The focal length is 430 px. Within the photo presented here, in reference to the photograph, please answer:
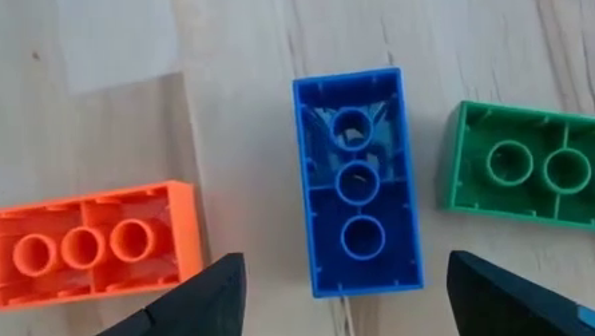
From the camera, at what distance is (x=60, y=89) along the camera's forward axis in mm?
164

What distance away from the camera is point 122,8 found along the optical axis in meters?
0.165

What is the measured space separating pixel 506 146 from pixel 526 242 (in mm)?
39

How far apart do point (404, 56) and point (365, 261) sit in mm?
73

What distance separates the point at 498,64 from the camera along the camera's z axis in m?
0.147

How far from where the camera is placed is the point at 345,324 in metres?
0.143

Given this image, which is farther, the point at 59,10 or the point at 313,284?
the point at 59,10

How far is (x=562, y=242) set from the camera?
138mm

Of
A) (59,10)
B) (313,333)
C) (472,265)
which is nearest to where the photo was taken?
(472,265)

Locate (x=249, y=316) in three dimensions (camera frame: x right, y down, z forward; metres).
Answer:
(-0.016, 0.051, 0.147)

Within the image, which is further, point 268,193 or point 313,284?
point 268,193

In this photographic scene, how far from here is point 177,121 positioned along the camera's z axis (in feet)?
0.516

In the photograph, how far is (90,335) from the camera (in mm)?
152

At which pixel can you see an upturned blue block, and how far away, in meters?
[356,181], 0.128 meters

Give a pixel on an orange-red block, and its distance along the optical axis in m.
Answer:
[88, 244], 0.138 m

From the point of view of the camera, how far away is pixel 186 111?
157mm

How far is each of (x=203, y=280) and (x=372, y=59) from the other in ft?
0.326

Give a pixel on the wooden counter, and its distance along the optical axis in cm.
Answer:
(476, 7), 15.0 cm

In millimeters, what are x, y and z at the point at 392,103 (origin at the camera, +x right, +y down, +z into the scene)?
(28, -19, 127)

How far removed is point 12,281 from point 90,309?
2.7 centimetres

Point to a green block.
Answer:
[570,172]
